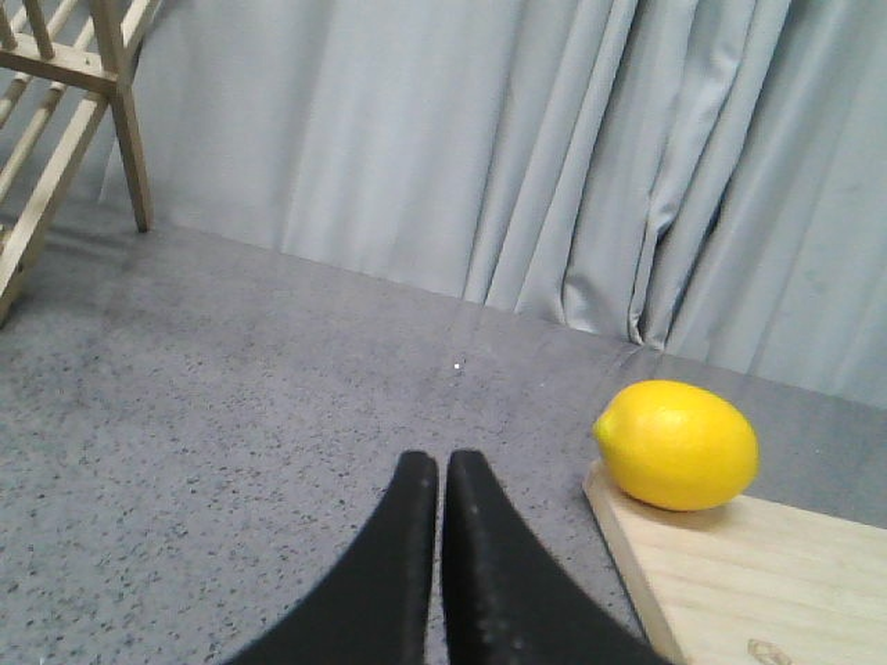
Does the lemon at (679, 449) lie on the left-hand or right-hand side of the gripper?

right

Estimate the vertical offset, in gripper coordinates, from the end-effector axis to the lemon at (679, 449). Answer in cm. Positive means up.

-11.2

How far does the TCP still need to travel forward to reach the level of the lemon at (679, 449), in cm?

19.0

